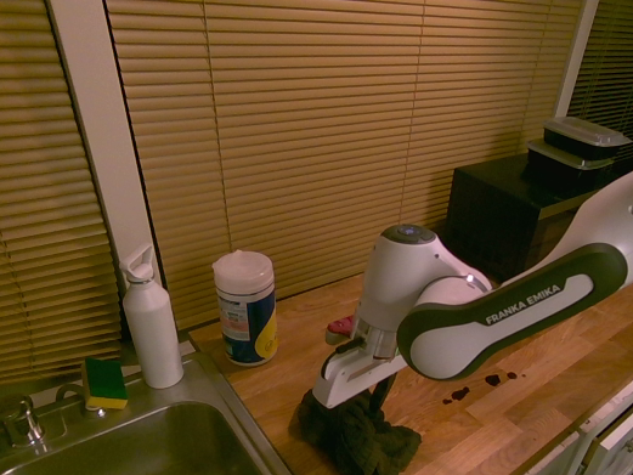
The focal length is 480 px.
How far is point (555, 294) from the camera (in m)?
0.49
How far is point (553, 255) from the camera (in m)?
0.50
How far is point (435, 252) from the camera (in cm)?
60.8
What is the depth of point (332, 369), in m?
0.65
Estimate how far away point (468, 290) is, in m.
0.59
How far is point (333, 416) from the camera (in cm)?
74.7
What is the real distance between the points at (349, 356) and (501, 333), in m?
0.23
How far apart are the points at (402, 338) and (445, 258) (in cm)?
12.2
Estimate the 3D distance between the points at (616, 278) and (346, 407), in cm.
41.9
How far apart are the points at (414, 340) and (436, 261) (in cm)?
12.0
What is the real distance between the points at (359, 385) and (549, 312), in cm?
30.8
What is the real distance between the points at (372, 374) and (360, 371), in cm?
3.4
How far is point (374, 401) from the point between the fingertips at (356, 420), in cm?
4.5
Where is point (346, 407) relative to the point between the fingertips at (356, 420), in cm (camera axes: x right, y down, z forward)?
-1.1, -4.0, -7.4
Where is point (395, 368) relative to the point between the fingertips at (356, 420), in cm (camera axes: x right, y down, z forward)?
6.3, -9.2, -3.9
